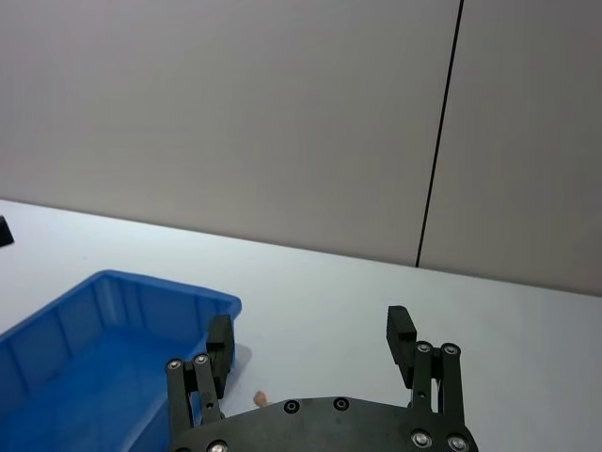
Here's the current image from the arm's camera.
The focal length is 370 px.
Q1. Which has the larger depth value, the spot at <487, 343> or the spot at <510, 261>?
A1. The spot at <510, 261>.

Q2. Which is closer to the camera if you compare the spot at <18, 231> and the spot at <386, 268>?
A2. The spot at <386, 268>.

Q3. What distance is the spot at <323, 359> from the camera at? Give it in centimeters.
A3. 39.8 cm.

